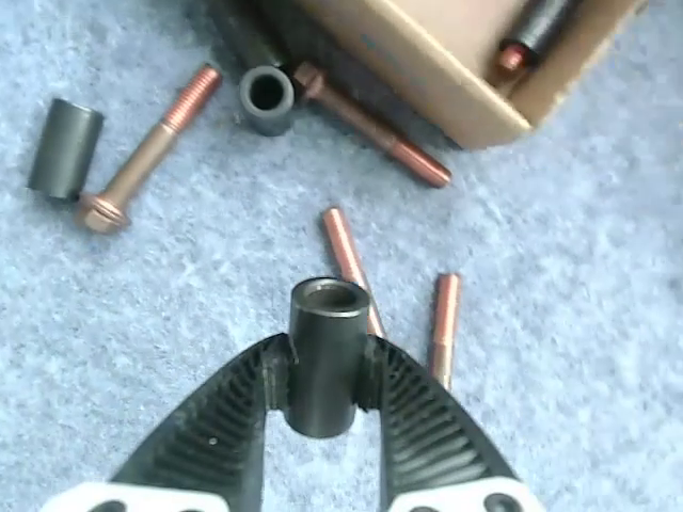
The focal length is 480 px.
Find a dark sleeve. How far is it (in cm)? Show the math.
Location: (324, 320)
Edge pixels: (292, 354), (359, 361)
Span in the image = √((359 - 292)² + (361 - 354)²) = 67 px
True span ≈ 1.5 cm
Depth = focal length × true span / span in the image = 480 × 1.5 / 67 = 10.7 cm
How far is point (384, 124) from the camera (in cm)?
18.9
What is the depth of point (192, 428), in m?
0.09
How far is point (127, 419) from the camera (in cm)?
19.4
